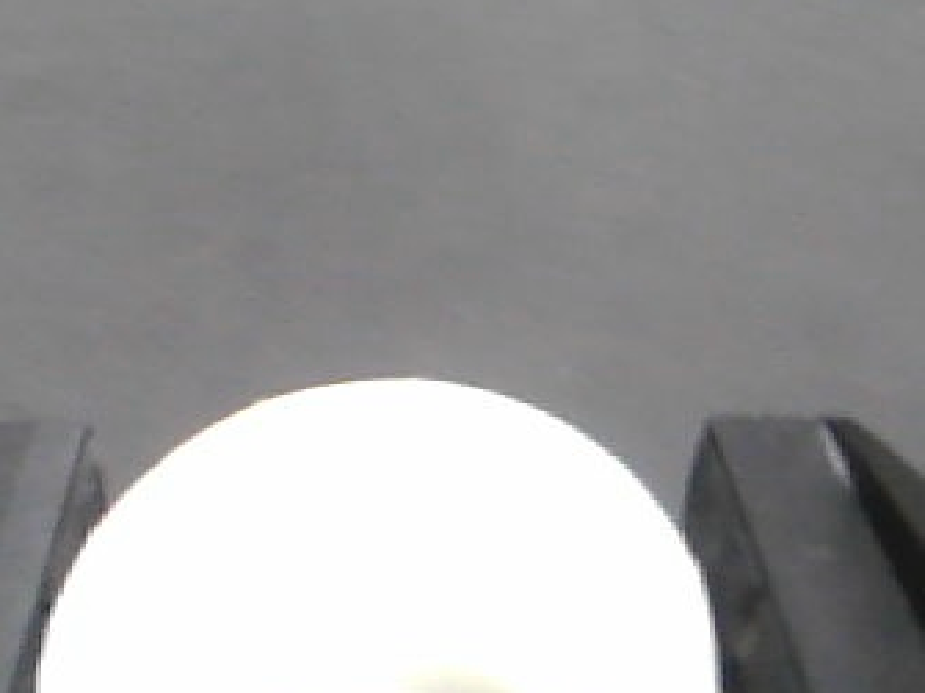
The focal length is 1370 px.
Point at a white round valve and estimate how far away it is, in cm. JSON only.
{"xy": [371, 619], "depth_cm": 12.2}
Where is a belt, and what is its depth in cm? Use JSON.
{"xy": [338, 26], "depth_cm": 71.1}
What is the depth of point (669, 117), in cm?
66.7
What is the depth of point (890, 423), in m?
0.51
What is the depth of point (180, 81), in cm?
66.0
